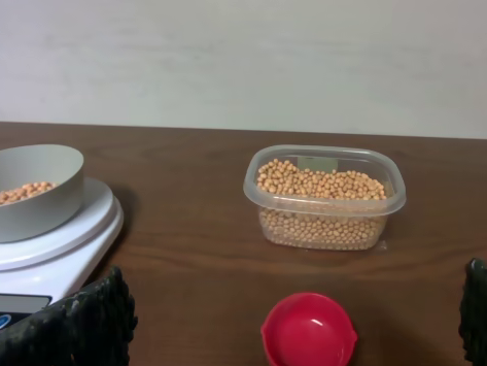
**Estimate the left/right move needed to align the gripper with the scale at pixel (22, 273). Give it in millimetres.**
left 232 millimetres

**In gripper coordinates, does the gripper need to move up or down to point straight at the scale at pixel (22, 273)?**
down

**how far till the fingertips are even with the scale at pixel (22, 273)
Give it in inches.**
6.0 inches

